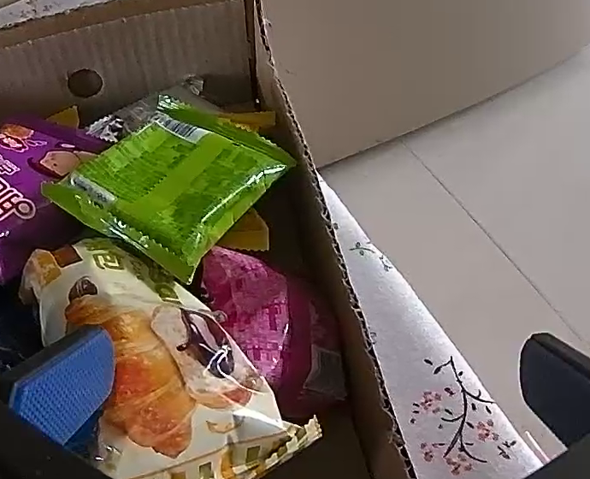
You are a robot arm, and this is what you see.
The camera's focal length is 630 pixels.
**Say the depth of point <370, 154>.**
Roughly 74.6cm.

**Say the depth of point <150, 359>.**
Roughly 18.5cm.

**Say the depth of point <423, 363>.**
Roughly 28.4cm.

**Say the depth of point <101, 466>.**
Roughly 16.1cm.

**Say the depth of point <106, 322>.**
Roughly 19.2cm.

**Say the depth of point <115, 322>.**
Roughly 19.3cm.

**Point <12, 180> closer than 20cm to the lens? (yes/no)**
No.

